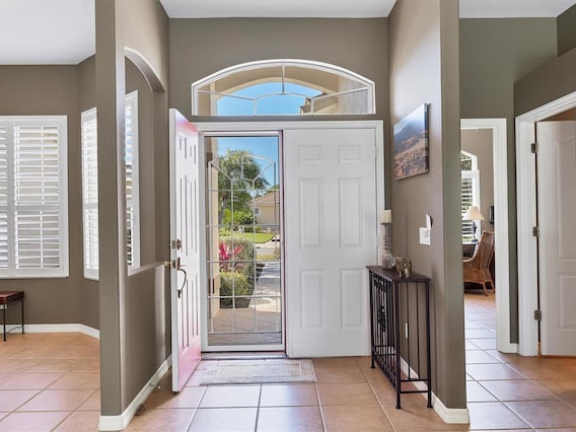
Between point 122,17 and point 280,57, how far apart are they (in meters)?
1.66

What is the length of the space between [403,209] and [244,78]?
193 cm

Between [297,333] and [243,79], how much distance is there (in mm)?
2444

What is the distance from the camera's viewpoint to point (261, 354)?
419cm

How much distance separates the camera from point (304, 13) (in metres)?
4.04

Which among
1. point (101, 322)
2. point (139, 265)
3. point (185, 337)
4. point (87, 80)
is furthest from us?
point (87, 80)

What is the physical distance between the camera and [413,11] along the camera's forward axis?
3.36m

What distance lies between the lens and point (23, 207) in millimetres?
5089

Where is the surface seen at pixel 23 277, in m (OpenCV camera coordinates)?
(-3.08, 0.71, 5.12)

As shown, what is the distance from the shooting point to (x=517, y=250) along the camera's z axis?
405 cm

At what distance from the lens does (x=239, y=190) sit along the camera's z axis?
4.45 m

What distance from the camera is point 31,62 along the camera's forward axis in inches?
197

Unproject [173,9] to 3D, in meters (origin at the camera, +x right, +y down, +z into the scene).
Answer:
(-1.02, -1.84, 3.91)

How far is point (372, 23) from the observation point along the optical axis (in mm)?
4151

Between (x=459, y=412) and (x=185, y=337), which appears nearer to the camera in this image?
(x=459, y=412)

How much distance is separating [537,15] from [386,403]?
3.71 m

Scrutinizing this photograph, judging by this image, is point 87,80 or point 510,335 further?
point 87,80

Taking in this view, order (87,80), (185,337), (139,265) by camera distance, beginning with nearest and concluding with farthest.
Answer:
(185,337), (139,265), (87,80)

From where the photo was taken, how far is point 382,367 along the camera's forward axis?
141 inches

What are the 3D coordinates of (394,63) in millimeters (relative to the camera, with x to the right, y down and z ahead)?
(957, -1365, 3922)

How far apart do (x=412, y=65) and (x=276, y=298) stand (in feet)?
8.43

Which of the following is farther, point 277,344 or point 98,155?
point 277,344

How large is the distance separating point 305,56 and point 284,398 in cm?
299
